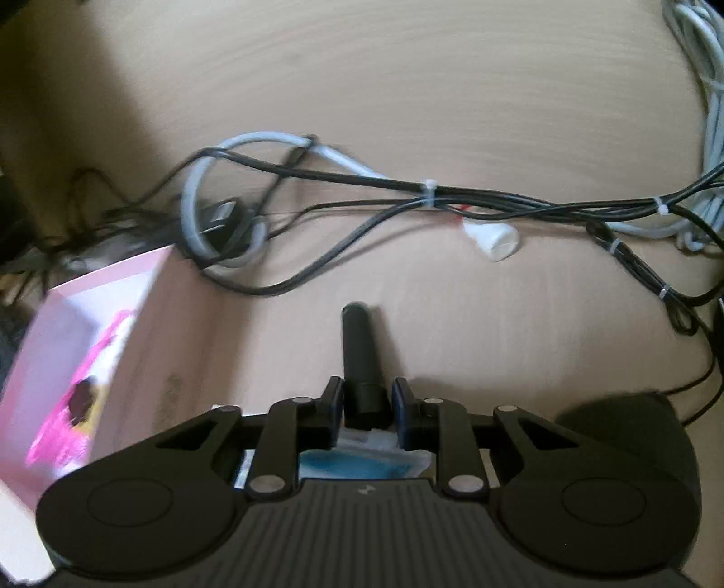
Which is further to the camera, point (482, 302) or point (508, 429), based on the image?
point (482, 302)

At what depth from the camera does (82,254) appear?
13.26 inches

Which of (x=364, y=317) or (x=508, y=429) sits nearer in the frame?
(x=508, y=429)

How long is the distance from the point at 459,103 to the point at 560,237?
116mm

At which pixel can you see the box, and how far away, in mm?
(88, 341), 257 mm

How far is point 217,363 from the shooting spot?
0.207 m

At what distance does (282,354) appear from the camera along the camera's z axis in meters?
0.201

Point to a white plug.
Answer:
(493, 238)

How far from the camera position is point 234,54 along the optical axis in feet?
0.577

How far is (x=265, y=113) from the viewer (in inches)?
8.38

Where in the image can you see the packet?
(362, 462)

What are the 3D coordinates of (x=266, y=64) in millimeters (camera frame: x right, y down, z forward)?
(-70, -167, 181)

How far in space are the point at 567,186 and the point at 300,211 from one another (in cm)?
21.4

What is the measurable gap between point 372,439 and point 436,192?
14.8cm

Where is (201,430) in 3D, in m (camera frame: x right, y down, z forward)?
(-0.042, 0.031, 0.074)

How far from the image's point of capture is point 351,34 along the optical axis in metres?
0.155

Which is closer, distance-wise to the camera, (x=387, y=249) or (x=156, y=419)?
(x=156, y=419)

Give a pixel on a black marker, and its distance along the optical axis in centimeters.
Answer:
(360, 353), 15.9 centimeters

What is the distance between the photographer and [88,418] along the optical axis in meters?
0.153

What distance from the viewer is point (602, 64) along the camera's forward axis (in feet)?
0.394

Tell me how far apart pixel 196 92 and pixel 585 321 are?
322 millimetres
